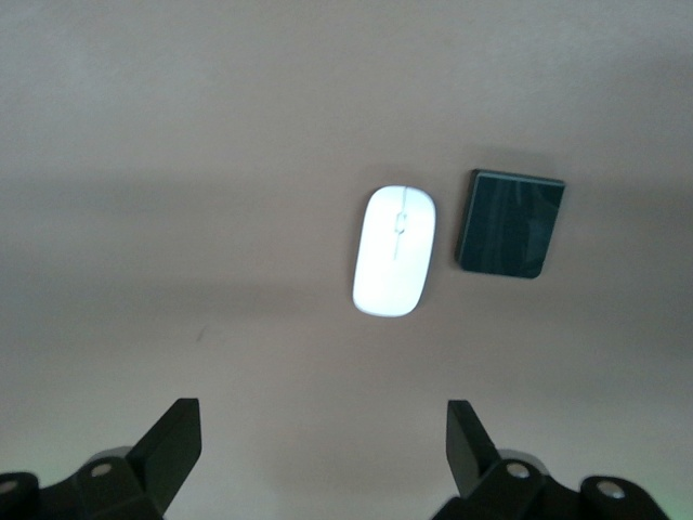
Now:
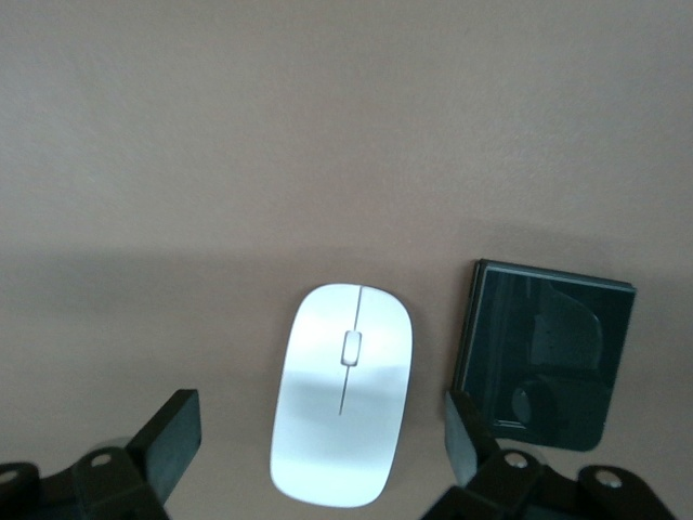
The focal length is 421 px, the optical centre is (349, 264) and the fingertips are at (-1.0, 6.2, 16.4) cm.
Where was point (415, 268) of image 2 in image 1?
[436, 175]
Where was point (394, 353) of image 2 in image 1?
[425, 225]
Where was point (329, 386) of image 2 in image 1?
[388, 245]
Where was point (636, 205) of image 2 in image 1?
[572, 132]
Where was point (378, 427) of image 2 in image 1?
[415, 267]
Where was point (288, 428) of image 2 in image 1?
[364, 270]
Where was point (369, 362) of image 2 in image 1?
[410, 230]
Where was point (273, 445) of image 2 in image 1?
[355, 282]
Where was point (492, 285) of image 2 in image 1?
[481, 185]
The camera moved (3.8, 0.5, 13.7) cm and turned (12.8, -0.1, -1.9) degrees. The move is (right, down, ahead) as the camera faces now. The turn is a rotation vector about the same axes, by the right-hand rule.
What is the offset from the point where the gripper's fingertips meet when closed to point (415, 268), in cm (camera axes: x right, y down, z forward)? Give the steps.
In image 1: (436, 175)
Lens distortion: small
With the camera's turn undone = (436, 175) rotated by (-12.8, 0.1, 1.9) degrees = (436, 273)
Parallax in x = 436 − 415 = 21 px
Pixels from centre = 436 − 349 = 87 px
Depth = (focal length × move right − pixels from centre × move ahead) / parallax = (421 × 3.8 − 87 × 13.7) / 21 = (1599.8 − 1191.9) / 21 = 407.9 / 21 = 19.4 cm
Right of the camera = (x − centre x) × depth / focal length = (415 − 349) × 19.4 / 421 = 3.0 cm
Down from the camera = (y − centre y) × depth / focal length = (268 − 264) × 19.4 / 421 = 0.2 cm
From the fingertips = (right, down, depth) − fingertips = (3.0, 0.2, 19.4) − (-1.0, 6.2, 16.4) = (4.0, -6.0, 3.0) cm
Between the fingers? no
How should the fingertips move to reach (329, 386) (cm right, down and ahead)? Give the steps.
In image 1: (388, 245)
Lens distortion: small
With the camera's turn undone = (388, 245) rotated by (-12.8, 0.1, 1.9) degrees = (388, 341)
Parallax in x = 388 − 329 = 59 px
Pixels from centre = 388 − 349 = 39 px
Depth = (focal length × move right − pixels from centre × move ahead) / parallax = (421 × 3.8 − 39 × 13.7) / 59 = (1599.8 − 534.3) / 59 = 1065.5 / 59 = 18.1 cm
Right of the camera = (x − centre x) × depth / focal length = (329 − 349) × 18.1 / 421 = -0.9 cm
Down from the camera = (y − centre y) × depth / focal length = (386 − 264) × 18.1 / 421 = 5.2 cm
From the fingertips = (right, down, depth) − fingertips = (-0.9, 5.2, 18.1) − (-1.0, 6.2, 16.4) = (0.1, -1.0, 1.7) cm
Between the fingers? no
